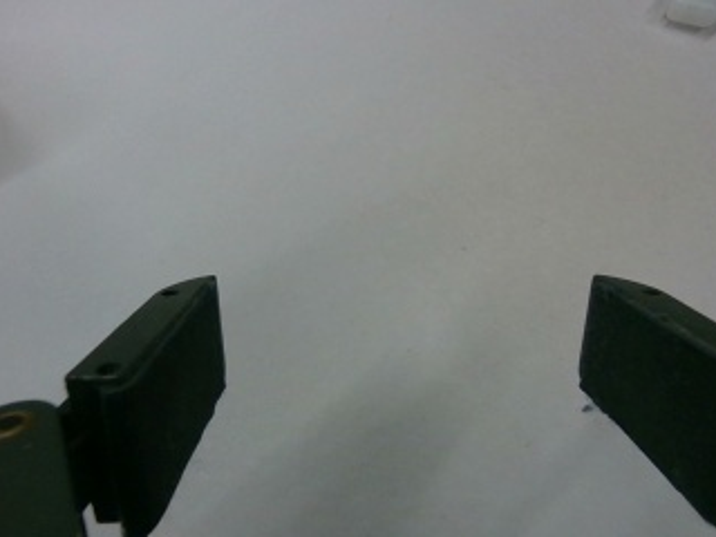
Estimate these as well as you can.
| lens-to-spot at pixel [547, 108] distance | 0.211 m |
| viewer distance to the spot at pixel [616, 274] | 0.162 m |
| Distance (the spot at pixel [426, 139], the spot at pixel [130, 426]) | 0.166 m |
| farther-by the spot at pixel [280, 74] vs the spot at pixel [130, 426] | 0.164 m |
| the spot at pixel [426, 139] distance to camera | 0.201 m |
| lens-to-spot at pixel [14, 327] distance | 0.157 m |
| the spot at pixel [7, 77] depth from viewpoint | 0.235 m |
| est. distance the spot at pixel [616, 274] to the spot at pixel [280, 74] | 0.169 m |
